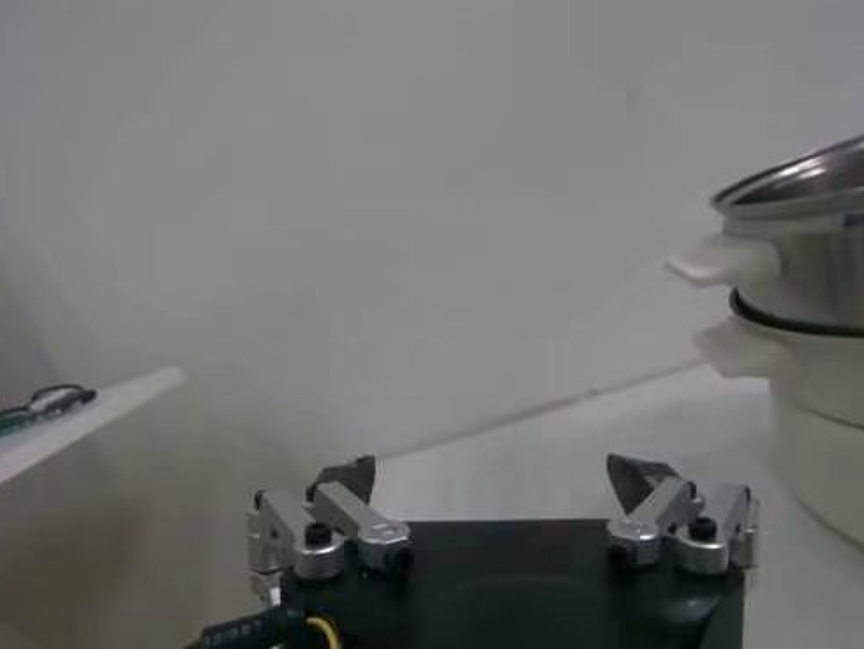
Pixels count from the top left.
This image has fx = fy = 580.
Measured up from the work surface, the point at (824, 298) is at 0.168 metres.
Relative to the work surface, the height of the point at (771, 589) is 0.000 metres.
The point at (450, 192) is 0.291 metres above the work surface.
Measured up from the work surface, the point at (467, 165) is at 0.312 metres.
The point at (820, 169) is 0.207 metres above the work surface.
